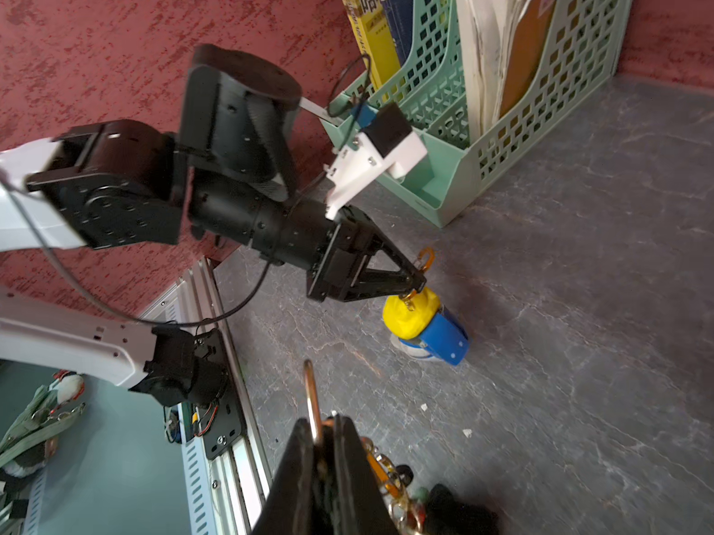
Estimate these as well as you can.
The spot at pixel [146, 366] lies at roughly 36.0 cm from the camera.
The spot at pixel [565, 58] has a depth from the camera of 41.3 cm.
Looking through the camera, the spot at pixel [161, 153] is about 20.4 cm away.
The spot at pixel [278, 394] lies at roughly 44.5 cm from the camera.
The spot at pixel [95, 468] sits 50.4 cm from the camera.
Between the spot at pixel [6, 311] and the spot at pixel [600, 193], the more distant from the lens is the spot at pixel [600, 193].
